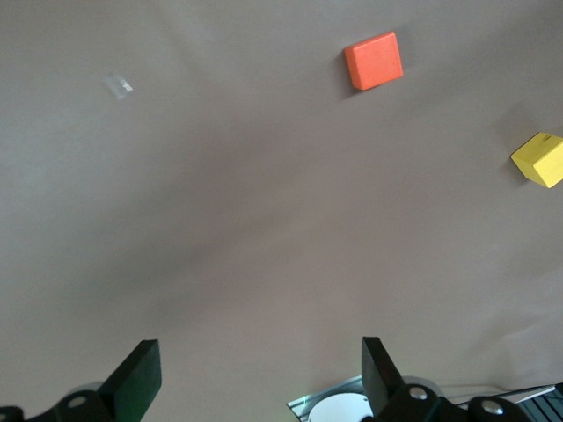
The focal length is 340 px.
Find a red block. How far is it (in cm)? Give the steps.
Position in the image: (374, 59)
Opposite edges: (367, 39), (382, 82)
Apparent span = sqrt((382 - 367)**2 + (82 - 39)**2) = 46 px
Real span ~ 5.0 cm
Depth = focal length * real span / apparent span = 340 * 5.0 / 46 = 37.0 cm
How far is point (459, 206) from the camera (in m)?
0.518
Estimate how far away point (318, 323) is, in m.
0.600
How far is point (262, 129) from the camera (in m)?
0.454
